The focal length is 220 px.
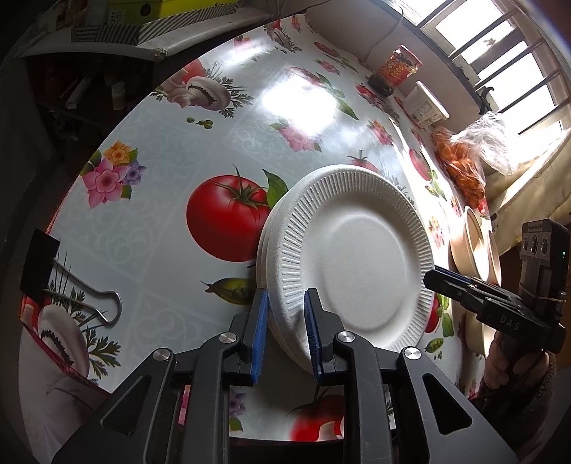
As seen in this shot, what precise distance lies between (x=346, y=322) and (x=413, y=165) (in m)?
0.306

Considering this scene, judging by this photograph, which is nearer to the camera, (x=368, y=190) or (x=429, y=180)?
(x=368, y=190)

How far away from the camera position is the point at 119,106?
0.382 metres

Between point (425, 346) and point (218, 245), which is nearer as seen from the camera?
point (218, 245)

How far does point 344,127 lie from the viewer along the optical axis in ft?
0.829

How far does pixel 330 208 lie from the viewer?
160 millimetres

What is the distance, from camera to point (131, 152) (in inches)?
5.20

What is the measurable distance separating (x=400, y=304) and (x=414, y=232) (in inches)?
2.87

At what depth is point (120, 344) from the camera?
9.6 centimetres

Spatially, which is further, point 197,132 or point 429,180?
point 429,180

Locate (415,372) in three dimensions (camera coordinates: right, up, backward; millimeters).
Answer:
(43, -44, -53)

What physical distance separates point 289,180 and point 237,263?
8.7 centimetres

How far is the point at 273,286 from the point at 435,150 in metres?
0.562

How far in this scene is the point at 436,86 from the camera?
444mm

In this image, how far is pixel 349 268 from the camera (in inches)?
6.27

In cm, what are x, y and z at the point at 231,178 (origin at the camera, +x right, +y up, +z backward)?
(-4.1, 4.8, -16.3)

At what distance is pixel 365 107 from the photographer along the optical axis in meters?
0.309

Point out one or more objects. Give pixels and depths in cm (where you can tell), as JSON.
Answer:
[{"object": "black binder clip", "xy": [89, 306]}, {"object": "flowered tablecloth", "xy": [171, 171], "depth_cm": 14.4}]
